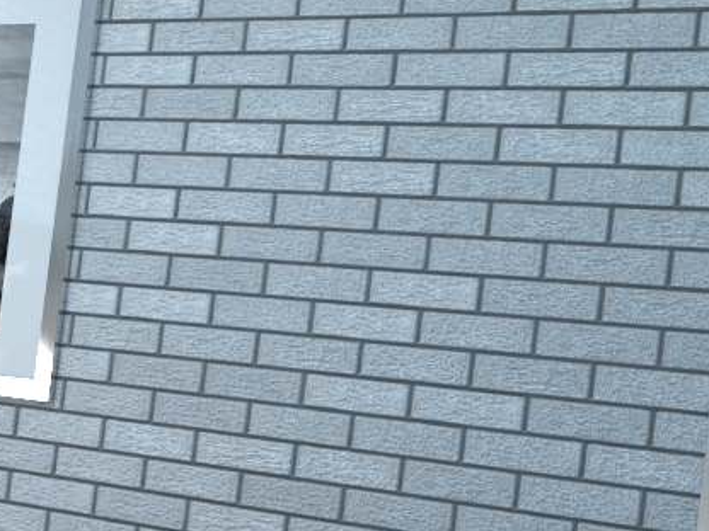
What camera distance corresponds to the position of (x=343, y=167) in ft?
9.97

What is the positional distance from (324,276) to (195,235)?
32 centimetres

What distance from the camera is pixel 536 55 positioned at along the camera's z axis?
2.89m

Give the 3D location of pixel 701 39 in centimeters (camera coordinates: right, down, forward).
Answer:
(62, -40, 275)

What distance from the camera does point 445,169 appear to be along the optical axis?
294 cm

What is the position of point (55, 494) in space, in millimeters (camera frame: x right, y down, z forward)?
(-650, 498, 3242)

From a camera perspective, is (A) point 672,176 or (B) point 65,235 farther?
(B) point 65,235

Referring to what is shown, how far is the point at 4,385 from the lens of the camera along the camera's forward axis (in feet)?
10.9

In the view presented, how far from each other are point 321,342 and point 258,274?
21cm

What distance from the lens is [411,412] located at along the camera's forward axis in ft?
9.51

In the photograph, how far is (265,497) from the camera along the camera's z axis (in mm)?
3014

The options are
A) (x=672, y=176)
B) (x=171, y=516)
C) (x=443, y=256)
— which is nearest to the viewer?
(x=672, y=176)

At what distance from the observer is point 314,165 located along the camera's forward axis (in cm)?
307

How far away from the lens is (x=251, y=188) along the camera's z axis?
10.3 ft

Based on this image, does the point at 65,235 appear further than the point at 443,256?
Yes

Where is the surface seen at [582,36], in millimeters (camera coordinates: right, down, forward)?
(420, -422, 2852)

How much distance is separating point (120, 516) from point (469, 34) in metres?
1.23

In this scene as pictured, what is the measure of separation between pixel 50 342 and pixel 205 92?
2.10 ft

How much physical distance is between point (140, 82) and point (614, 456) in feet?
4.34

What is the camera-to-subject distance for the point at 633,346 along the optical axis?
2.72 metres

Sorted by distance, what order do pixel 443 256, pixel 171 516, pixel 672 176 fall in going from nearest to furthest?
pixel 672 176 < pixel 443 256 < pixel 171 516

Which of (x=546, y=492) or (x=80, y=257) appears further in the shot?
(x=80, y=257)

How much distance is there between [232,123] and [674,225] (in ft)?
3.16
